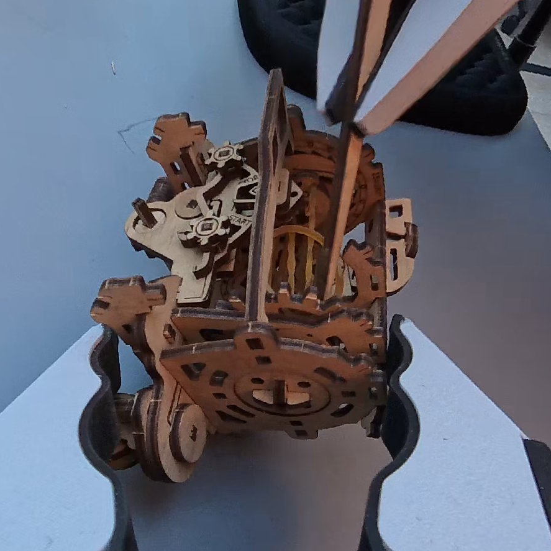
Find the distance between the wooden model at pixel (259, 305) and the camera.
10.7 cm.

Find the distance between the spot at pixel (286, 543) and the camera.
14.5 cm.

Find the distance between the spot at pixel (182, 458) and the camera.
11.5 cm.

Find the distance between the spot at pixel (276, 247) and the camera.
13.9 cm.

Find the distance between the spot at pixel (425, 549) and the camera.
6.5 cm.

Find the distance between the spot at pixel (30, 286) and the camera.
17.2 cm.

